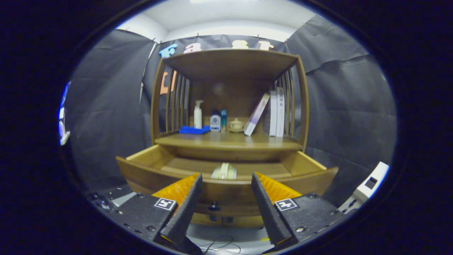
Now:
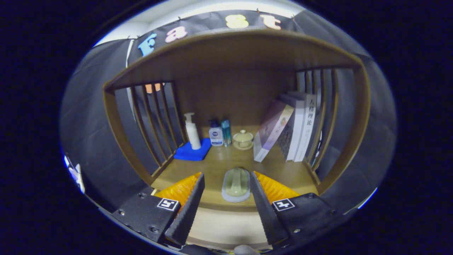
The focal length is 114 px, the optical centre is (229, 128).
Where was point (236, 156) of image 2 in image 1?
[230, 136]
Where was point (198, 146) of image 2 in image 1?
[200, 127]
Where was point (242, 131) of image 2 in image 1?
[236, 118]
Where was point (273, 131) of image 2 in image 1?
[257, 110]
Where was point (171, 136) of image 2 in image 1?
[181, 116]
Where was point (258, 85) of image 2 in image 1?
[249, 89]
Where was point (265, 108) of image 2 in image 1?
[252, 104]
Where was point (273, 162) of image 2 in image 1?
[259, 136]
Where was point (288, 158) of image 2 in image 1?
[271, 133]
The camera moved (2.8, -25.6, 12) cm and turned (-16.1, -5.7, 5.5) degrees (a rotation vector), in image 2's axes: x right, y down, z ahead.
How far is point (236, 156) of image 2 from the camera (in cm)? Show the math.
Match in image 1: (230, 136)
Lens distortion: too large to triangulate
Estimated depth ≈ 43.5 cm
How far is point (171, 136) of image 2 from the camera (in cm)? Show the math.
Match in image 1: (181, 116)
Lens distortion: too large to triangulate
Estimated depth ≈ 44.7 cm
